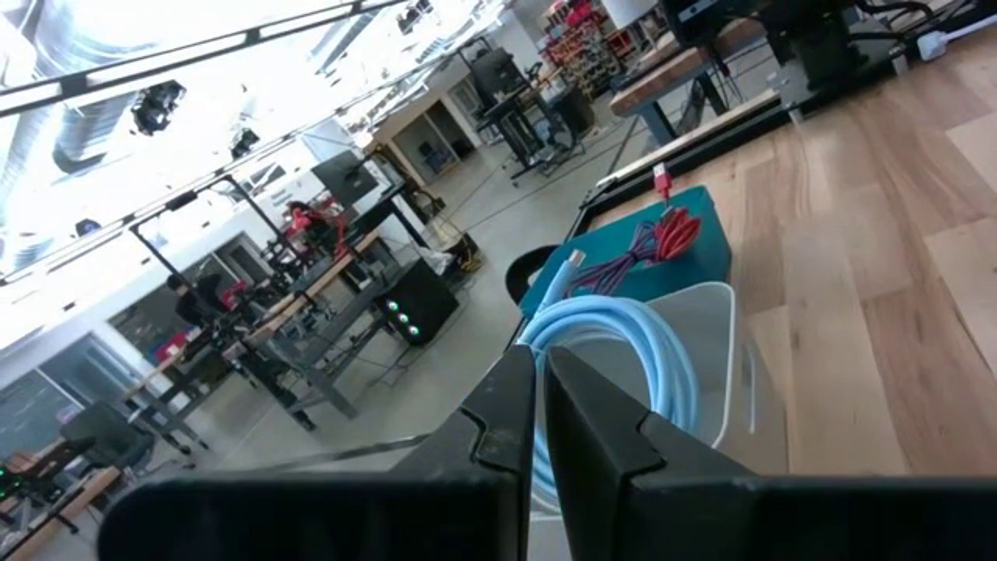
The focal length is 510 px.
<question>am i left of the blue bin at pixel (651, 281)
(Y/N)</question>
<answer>Y</answer>
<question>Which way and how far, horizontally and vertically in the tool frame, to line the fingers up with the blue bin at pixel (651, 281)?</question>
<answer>0.113 meters right; 0.084 meters down</answer>
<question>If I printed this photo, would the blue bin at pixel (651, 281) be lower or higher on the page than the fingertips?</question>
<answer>higher</answer>
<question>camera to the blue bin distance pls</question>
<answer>roughly 0.417 meters</answer>
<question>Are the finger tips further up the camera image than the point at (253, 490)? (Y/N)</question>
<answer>Y</answer>
